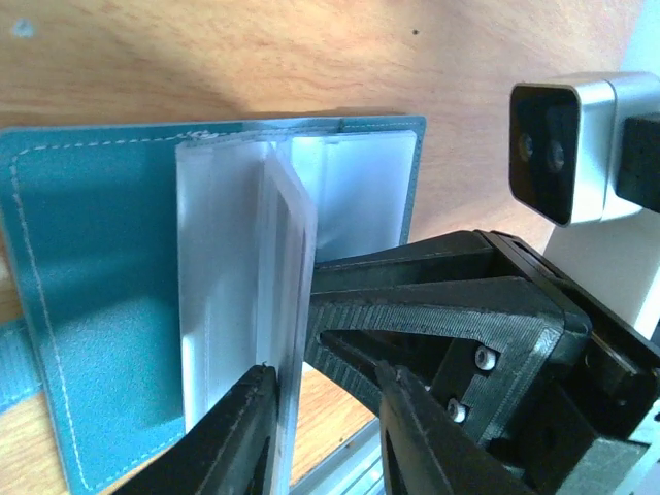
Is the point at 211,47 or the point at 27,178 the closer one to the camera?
the point at 27,178

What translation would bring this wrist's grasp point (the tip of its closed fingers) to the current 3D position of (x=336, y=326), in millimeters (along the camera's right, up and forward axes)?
(2, 9, 27)

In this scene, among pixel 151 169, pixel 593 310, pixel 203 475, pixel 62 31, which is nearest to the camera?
pixel 203 475

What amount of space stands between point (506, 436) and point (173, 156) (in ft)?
0.413

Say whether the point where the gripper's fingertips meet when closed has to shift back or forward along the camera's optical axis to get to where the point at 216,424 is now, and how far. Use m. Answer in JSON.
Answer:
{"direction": "back", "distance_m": 0.029}

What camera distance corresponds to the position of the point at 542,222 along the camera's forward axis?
18.78 inches

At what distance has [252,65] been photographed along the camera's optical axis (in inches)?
4.43

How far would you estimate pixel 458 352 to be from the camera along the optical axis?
12.3cm

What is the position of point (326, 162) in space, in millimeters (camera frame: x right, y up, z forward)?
(0, 30, 146)

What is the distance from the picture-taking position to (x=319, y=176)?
0.477ft

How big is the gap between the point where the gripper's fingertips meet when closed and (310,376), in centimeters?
10.3

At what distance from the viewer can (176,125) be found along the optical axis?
101 millimetres

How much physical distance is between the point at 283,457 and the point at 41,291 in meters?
0.069

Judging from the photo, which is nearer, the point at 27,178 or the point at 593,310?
the point at 27,178

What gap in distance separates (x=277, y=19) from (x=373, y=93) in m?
0.054

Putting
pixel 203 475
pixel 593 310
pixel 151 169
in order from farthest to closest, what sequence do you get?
pixel 593 310
pixel 151 169
pixel 203 475

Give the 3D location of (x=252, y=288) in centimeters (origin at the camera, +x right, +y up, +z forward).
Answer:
(-2.4, -1.4, 13.0)

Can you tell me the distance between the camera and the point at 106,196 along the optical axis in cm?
9.4

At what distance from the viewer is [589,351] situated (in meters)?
0.113

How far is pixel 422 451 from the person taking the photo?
2.53 inches

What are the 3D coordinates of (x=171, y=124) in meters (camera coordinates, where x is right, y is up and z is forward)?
(-0.039, 0.030, 0.100)

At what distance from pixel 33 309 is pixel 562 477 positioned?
0.139 meters

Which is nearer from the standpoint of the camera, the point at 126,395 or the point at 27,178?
the point at 27,178

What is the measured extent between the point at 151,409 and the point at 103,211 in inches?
2.62

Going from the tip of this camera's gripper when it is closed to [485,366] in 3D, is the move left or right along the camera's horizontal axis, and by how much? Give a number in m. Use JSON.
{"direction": "right", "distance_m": 0.045}

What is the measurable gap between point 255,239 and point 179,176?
32 mm

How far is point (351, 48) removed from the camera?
0.458 ft
